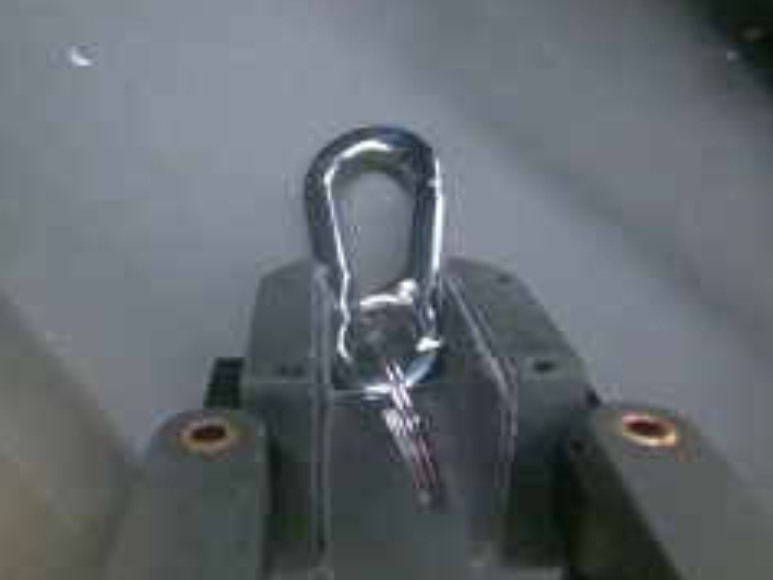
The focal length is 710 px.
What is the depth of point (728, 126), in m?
0.125
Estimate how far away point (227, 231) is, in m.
0.128
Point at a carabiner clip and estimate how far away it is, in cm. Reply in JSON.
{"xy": [381, 149], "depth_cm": 11.4}
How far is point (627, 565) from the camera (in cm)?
6.0
